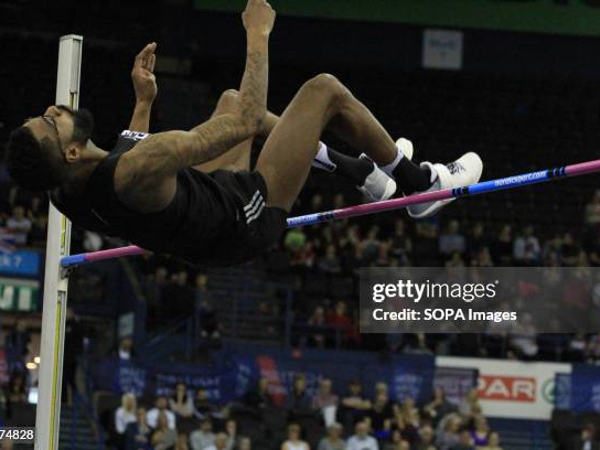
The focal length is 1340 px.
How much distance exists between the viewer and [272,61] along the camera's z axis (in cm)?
2141

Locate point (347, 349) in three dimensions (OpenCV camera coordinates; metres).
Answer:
(0.56, 1.44, 15.55)

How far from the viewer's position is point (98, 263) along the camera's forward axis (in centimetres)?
1561

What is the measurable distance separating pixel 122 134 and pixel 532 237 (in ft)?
44.1

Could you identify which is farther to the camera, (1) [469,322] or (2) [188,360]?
(2) [188,360]

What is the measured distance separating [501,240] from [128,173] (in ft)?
44.7

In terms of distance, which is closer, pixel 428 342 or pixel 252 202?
pixel 252 202

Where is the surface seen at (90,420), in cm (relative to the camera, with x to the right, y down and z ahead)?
(-212, 199, 1365)

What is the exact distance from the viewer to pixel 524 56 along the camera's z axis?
2171cm

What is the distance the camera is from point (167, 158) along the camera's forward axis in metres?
4.50

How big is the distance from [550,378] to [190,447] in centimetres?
472

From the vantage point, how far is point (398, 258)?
56.0 ft

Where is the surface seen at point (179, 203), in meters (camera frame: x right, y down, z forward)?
(-0.43, -0.08, 4.73)

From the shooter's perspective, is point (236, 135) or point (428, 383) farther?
point (428, 383)

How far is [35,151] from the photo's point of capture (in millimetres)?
4499

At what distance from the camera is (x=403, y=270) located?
700 cm

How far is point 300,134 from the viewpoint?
16.5 feet

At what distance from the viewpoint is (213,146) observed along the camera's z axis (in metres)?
4.62

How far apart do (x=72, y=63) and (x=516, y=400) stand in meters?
9.16

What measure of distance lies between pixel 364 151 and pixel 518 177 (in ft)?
2.20

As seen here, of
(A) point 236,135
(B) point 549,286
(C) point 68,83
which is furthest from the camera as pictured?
(B) point 549,286

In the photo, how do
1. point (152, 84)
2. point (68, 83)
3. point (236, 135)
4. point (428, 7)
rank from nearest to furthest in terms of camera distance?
point (236, 135) < point (152, 84) < point (68, 83) < point (428, 7)

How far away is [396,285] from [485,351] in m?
9.55
